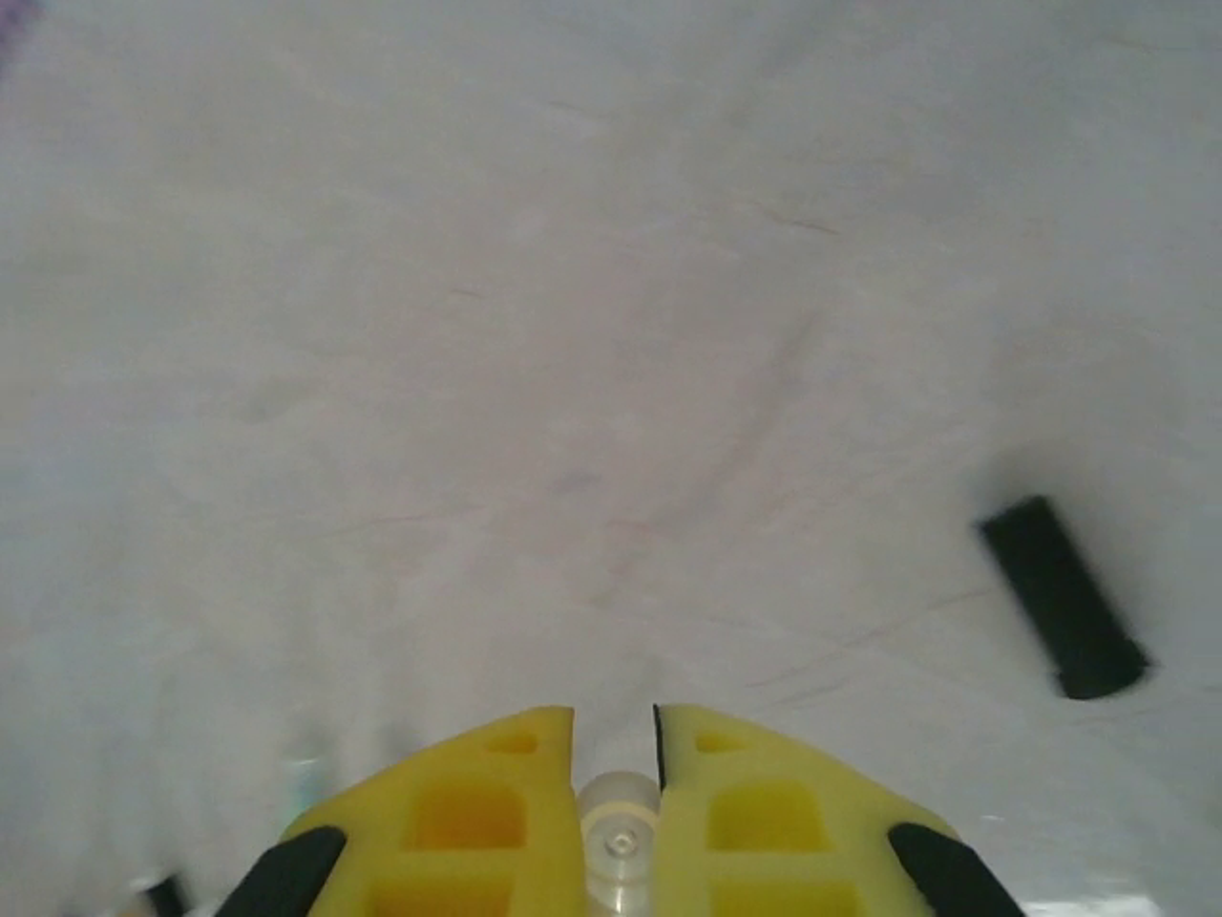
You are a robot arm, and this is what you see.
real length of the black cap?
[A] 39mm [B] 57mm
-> A
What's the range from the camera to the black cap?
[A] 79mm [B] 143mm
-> B
